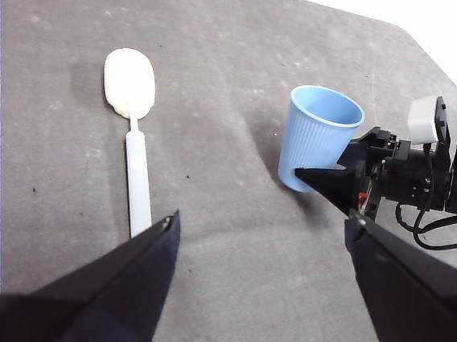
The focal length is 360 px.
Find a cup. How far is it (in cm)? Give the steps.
Pixel: (318, 137)
Endpoints: (283, 134), (347, 146)
Apparent size = √((347 − 283)² + (146 − 134)²) = 65 px
True size ≈ 7.1 cm
Depth = focal length × true size ÷ apparent size = 360 × 7.1 ÷ 65 = 39.3 cm
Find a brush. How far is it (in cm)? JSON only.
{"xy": [133, 141], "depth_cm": 38.1}
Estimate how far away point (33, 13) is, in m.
0.474
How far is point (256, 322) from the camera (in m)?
0.339
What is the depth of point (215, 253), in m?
0.365
